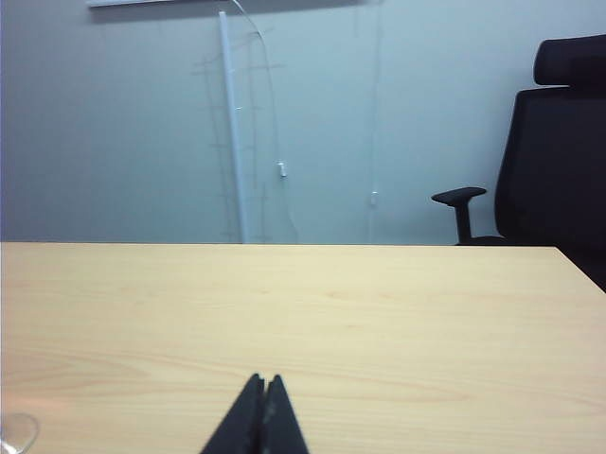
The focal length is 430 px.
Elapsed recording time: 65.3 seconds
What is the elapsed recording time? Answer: The elapsed recording time is 65.3 seconds.
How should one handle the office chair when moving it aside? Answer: Hold the backrest and move it gently.
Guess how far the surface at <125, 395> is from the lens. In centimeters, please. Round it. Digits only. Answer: 40
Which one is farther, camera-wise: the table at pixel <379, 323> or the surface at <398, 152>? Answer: surface at <398, 152>
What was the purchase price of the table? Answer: The photo cannot show its price.
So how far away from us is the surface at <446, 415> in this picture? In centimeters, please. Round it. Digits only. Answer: 35
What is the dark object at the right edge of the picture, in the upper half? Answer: It is a black office chair with an armrest and a headrest.
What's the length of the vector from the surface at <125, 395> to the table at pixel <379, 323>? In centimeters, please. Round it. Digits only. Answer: 27
